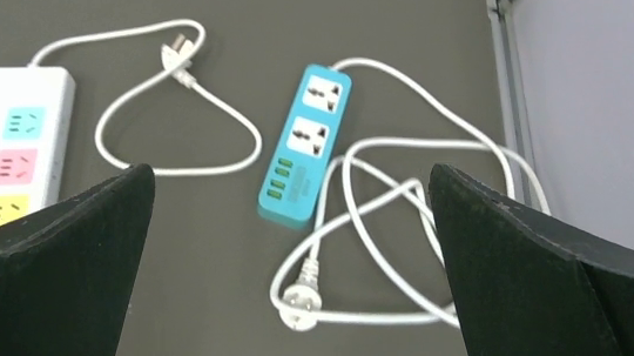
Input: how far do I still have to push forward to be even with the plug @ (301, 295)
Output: about 4.5 cm
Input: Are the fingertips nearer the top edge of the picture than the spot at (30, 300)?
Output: yes
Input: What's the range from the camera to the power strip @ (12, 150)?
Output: about 39.6 cm
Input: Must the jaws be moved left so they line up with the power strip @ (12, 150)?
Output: yes
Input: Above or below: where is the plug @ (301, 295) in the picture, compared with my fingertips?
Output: below
